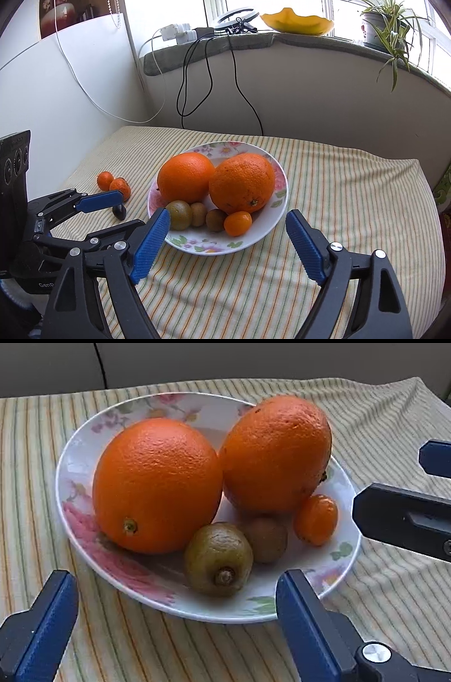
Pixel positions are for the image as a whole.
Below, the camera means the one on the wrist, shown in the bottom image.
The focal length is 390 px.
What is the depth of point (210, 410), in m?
0.277
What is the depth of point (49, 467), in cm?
25.2
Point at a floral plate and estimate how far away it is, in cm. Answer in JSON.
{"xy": [84, 461], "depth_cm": 22.2}
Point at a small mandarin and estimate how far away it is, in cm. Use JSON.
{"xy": [316, 521], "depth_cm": 19.5}
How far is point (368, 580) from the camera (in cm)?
21.2
